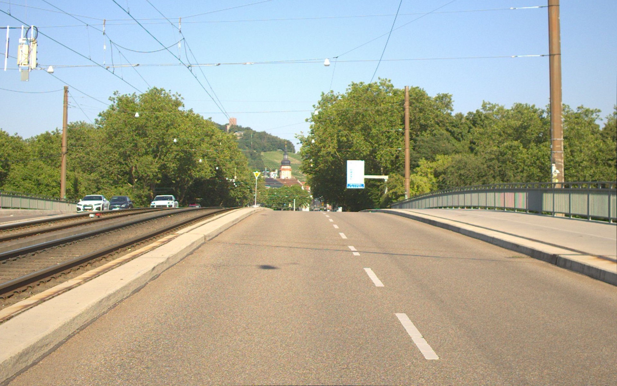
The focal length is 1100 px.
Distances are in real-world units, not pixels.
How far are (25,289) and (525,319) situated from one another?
6.01 meters

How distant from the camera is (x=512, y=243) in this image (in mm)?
23945

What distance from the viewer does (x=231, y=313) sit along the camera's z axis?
12.0 metres

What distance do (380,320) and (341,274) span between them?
5239 millimetres

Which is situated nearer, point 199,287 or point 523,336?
point 523,336

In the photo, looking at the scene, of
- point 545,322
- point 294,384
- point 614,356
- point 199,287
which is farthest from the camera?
point 199,287

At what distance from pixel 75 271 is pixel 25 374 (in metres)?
8.06

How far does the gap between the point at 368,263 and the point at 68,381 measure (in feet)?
36.1

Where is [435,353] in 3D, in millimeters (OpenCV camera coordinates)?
(1093, 1390, 9351)

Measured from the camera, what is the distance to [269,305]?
12.7 m

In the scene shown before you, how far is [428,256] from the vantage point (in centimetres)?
2048

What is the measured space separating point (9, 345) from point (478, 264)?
37.6ft

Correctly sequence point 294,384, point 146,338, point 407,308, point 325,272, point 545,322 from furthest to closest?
point 325,272 > point 407,308 > point 545,322 > point 146,338 > point 294,384

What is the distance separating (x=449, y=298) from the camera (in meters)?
13.7

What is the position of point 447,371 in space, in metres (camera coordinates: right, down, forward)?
(1.09, 1.41, 8.56)

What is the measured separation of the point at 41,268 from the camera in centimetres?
1737

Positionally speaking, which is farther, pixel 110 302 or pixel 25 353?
pixel 110 302

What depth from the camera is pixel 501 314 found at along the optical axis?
12.1 metres

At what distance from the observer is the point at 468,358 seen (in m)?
9.13

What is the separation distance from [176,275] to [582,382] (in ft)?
29.6

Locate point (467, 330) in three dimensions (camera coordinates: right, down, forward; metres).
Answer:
(1.57, 1.37, 10.76)

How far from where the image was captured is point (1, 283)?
49.2 ft

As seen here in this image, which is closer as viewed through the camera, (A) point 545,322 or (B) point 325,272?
(A) point 545,322
